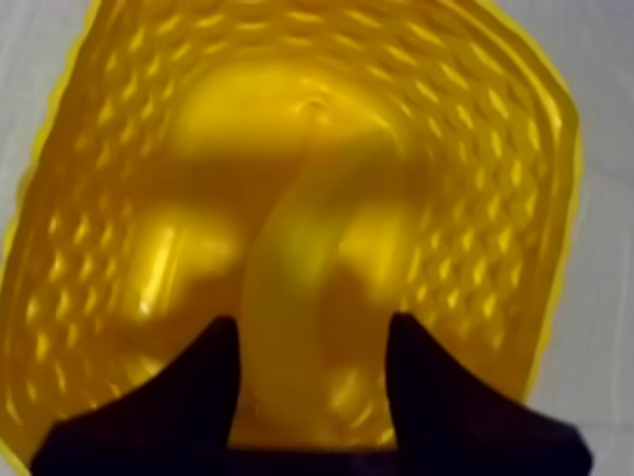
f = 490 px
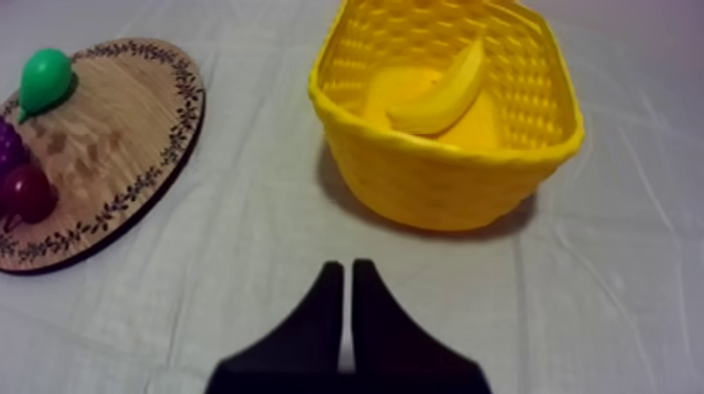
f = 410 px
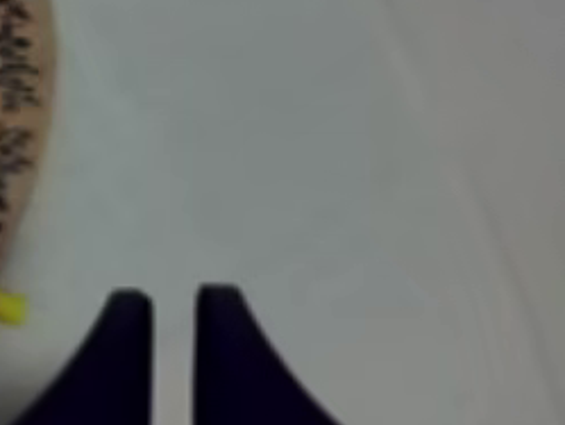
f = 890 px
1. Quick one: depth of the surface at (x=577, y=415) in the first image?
In camera coordinates, the surface at (x=577, y=415) in the first image has a depth of 0.277 m.
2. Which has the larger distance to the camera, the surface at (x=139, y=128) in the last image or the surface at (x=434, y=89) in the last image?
Between the surface at (x=139, y=128) in the last image and the surface at (x=434, y=89) in the last image, the one lying at greater depth is the surface at (x=434, y=89) in the last image.
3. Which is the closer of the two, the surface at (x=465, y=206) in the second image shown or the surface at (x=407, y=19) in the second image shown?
For the surface at (x=465, y=206) in the second image shown versus the surface at (x=407, y=19) in the second image shown, closer to the camera is the surface at (x=465, y=206) in the second image shown.
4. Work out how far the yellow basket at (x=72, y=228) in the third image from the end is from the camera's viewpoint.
The scene depth at the yellow basket at (x=72, y=228) in the third image from the end is 0.166 m.
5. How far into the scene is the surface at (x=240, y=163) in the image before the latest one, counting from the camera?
The z-distance from the camera to the surface at (x=240, y=163) in the image before the latest one is 0.320 m.
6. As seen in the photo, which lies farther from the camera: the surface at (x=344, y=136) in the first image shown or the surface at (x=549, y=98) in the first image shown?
Of the two, the surface at (x=344, y=136) in the first image shown and the surface at (x=549, y=98) in the first image shown, the farther is the surface at (x=344, y=136) in the first image shown.
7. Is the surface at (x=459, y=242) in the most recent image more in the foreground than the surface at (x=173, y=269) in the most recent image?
no
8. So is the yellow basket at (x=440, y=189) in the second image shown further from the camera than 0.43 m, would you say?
no
